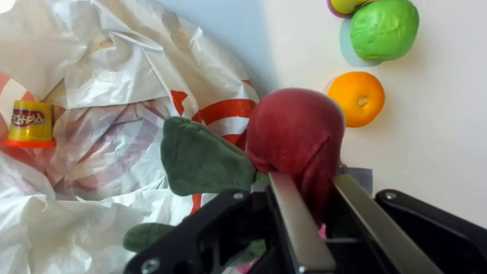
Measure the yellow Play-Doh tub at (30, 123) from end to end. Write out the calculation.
True span ≈ 5.8 cm
Opposite edges: (29, 148), (34, 101)
Span in the image = √((34 − 29)² + (148 − 101)²) = 47 px
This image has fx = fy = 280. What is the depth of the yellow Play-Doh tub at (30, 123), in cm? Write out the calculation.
Depth = focal length × true span ÷ span in the image = 280 × 5.8 ÷ 47 = 34.6 cm
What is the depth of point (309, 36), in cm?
39.7
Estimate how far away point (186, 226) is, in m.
0.10
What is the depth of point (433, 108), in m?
0.44
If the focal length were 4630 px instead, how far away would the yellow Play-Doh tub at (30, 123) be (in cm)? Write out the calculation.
Depth = focal length × true span ÷ span in the image = 4630 × 5.8 ÷ 47 = 571.4 cm
